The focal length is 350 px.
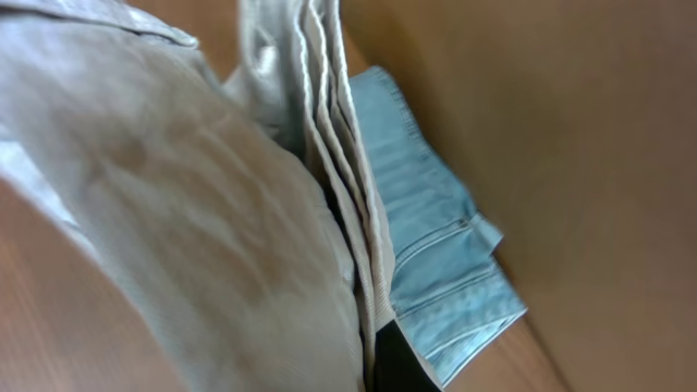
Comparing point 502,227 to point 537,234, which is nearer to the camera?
point 537,234

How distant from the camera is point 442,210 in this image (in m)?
0.349

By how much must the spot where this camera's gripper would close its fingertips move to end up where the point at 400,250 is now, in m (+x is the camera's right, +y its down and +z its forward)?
(0.046, 0.015, 0.229)

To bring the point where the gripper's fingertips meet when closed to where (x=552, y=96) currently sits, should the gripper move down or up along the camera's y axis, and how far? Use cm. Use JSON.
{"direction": "up", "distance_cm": 9.8}

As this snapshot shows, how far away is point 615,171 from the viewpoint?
0.210 m

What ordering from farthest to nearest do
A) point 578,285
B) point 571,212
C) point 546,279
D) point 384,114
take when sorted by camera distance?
point 384,114 → point 546,279 → point 578,285 → point 571,212

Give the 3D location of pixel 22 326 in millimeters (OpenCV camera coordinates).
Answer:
(-255, 100, 272)

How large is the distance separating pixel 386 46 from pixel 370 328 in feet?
1.112

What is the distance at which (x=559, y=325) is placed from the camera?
12.90 inches

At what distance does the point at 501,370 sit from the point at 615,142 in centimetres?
27.0

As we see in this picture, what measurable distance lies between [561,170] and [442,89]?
0.124 metres

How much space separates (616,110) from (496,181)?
0.124 meters

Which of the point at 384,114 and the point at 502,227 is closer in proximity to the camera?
the point at 502,227

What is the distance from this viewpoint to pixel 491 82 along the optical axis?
26.2cm

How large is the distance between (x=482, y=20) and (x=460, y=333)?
0.788ft

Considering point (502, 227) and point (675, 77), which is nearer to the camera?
point (675, 77)

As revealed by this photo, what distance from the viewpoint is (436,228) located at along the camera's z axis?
339 mm

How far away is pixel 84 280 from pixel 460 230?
0.333 m

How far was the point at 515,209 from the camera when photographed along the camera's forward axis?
0.999 ft

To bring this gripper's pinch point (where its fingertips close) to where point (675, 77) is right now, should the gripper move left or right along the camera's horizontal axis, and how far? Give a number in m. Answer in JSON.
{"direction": "right", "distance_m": 0.153}

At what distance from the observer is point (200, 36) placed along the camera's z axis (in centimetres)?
37.2

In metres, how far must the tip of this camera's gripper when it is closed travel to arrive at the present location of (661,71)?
0.190

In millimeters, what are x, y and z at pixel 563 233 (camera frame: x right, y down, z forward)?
(163, 28, 270)

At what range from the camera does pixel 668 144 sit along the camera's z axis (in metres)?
0.179

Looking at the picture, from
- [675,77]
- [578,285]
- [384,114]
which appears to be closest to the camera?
[675,77]

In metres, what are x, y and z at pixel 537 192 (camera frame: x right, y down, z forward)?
(0.145, -0.004, 0.273)

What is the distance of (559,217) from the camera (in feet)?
0.870
